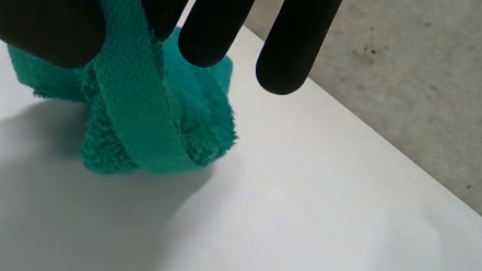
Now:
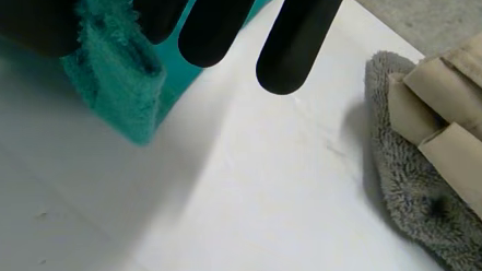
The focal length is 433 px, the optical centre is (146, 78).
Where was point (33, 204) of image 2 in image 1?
out of view
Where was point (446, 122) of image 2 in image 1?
out of view
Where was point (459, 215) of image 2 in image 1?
out of view
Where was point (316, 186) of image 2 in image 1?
out of view
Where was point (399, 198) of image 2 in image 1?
out of view
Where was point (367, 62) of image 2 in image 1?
out of view
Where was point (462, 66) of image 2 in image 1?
out of view
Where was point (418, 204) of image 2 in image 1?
out of view
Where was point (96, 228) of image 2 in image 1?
out of view
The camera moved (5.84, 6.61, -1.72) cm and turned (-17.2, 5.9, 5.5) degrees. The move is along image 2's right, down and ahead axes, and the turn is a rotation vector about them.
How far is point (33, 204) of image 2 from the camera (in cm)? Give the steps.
In image 1: out of view, so can't triangulate
Depth by eye ≈ 14.8 cm
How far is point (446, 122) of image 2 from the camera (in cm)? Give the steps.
In image 1: out of view, so can't triangulate
Depth by eye ≈ 22.7 cm
